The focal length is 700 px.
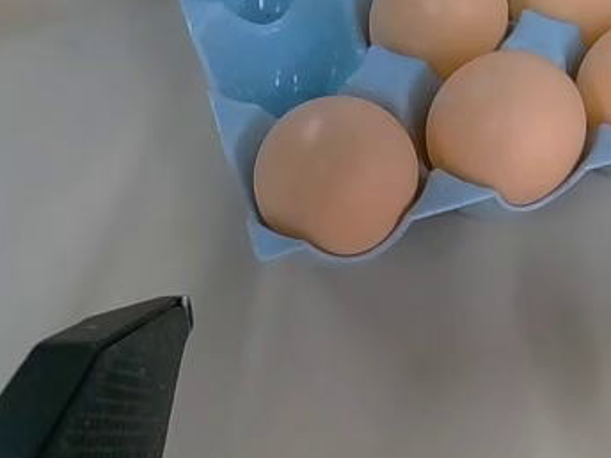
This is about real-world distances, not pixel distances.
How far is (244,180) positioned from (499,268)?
7.3 centimetres

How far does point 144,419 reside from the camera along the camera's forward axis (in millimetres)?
86

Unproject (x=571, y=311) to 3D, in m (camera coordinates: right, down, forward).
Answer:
(0.069, 0.021, 0.176)

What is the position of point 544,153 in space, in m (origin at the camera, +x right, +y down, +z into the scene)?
(0.060, -0.019, 0.173)

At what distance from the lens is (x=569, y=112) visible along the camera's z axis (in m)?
0.173

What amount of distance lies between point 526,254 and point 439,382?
0.155 feet

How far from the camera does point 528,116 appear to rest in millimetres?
173

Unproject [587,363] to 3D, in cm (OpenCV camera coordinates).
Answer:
(6.9, 3.3, 16.5)

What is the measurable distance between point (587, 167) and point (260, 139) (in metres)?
0.089

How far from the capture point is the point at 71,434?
67 millimetres

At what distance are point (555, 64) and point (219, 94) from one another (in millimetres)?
93

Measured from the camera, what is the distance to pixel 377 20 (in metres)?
0.209

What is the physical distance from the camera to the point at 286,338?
18.3 cm

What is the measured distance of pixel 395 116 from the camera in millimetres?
192

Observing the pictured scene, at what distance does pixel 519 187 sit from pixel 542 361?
0.045 m

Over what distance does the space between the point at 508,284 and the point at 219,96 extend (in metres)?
0.096

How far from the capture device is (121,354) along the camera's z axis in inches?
3.16

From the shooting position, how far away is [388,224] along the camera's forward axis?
0.581 feet
